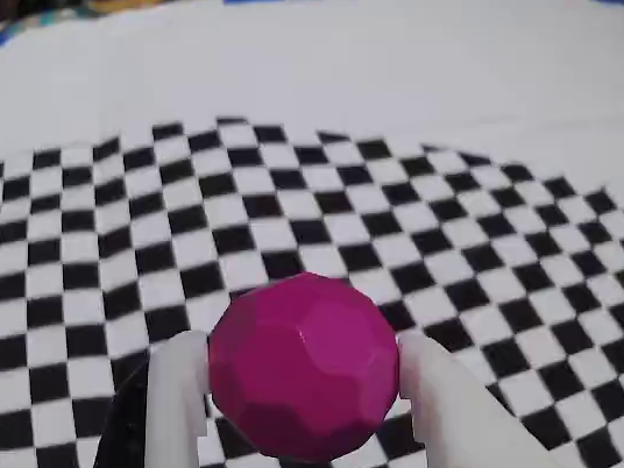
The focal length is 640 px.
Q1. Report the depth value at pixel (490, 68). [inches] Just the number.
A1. 18.5

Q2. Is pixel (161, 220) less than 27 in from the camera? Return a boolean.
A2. true

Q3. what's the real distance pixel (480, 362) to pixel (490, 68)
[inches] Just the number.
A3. 11.1

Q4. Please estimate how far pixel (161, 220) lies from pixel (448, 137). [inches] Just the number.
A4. 7.4

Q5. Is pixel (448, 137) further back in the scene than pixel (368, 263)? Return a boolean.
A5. true

